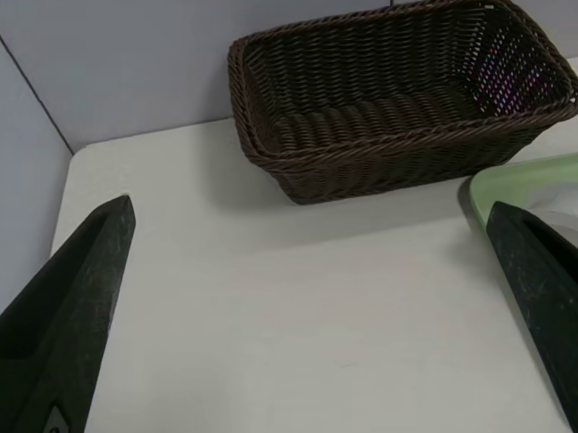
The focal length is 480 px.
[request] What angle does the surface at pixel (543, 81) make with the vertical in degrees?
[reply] 15
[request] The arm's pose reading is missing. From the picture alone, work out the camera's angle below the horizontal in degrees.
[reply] 50
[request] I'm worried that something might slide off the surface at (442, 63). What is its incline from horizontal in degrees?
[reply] 86
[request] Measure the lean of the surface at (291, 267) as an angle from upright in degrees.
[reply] 90
